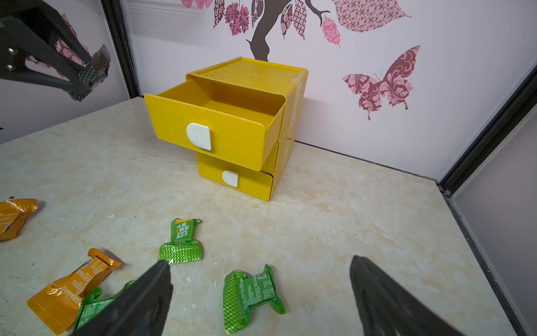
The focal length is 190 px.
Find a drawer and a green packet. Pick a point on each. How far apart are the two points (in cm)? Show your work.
Drawer: pixel (252, 182), depth ≈ 39.9 cm
Green packet: pixel (247, 292), depth ≈ 26.9 cm
Offset in the image plane ≈ 13.3 cm
Depth offset = 39.9 - 26.9 = 13.0 cm
Distance = √(offset in the image plane² + depth offset²) = √(13.3² + 13.0²) = 18.6 cm
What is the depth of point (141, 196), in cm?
40.2
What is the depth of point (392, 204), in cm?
45.2
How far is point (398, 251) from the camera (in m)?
0.359
